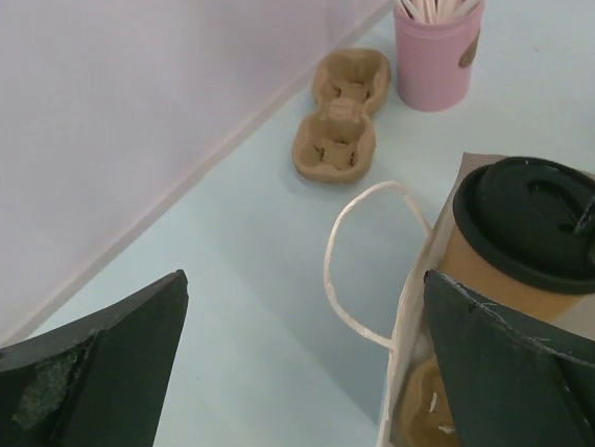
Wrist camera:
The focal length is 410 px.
[request] Tell me the distance from the viewpoint to the spot at pixel <460, 416>.
[reply] The spot at pixel <460, 416> sits about 11.1 cm away.
[request] Quick one: the spot at pixel <330, 195> nearer the lens than the spot at pixel <575, 177>?
[reply] Nope.
[request] Which would the camera see as farther away: the spot at pixel <138, 384> or the spot at pixel <48, 343>?
[reply] Farther: the spot at pixel <138, 384>
[request] Kindly provide the distance between the spot at pixel <575, 177> and the spot at pixel <310, 300>.
[reply] Somewhere around 36.9 cm.
[request] i need the depth for the spot at pixel <310, 300>
[reply] About 53.1 cm from the camera.
[request] Range to the spot at pixel <418, 131>?
[reply] Close to 59.2 cm.
